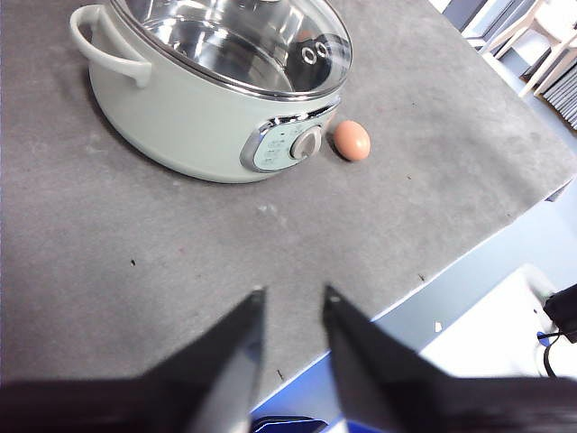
(1) How is the egg positioned relative to the camera? Give its x, y, z in inches, where the axes are x right, y down, z forward.
Solution: (2.9, -4.0, 20.8)
(2) Using camera axes x right, y down, z forward, what displacement in inches would take the gripper's fingertips to the round knob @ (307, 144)?
Solution: (0.5, -3.8, 10.3)
